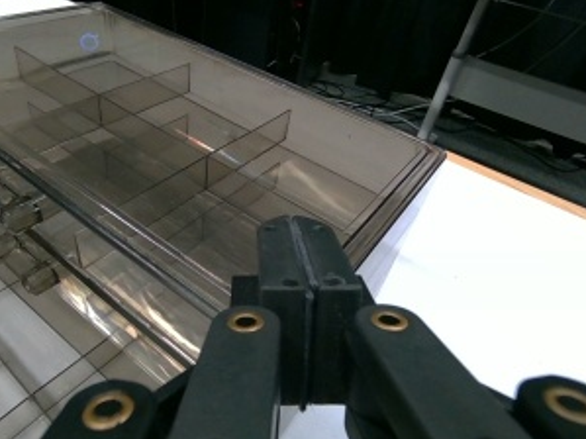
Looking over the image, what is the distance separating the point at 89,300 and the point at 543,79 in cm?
210.4

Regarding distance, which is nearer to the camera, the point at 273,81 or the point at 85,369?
the point at 85,369

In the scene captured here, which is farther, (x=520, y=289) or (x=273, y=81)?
(x=520, y=289)

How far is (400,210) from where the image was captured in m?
0.153

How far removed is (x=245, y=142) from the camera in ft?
0.672

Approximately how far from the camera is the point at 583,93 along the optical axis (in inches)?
64.96

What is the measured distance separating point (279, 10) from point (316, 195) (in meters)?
1.808

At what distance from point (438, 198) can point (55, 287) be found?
0.940ft

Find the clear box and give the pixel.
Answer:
(163, 147)

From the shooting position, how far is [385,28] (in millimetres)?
2073

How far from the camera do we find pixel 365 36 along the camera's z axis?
2.131 meters

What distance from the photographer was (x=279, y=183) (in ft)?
0.734

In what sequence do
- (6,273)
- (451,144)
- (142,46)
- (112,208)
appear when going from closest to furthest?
1. (112,208)
2. (6,273)
3. (142,46)
4. (451,144)

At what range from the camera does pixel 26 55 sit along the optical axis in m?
0.218

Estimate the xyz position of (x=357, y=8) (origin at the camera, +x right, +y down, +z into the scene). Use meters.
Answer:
(0.304, -1.009, 2.079)

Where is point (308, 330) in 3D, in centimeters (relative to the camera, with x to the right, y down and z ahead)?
(0.3, 2.1, 8.0)

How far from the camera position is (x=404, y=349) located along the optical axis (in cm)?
6.5

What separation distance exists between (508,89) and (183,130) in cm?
173.4
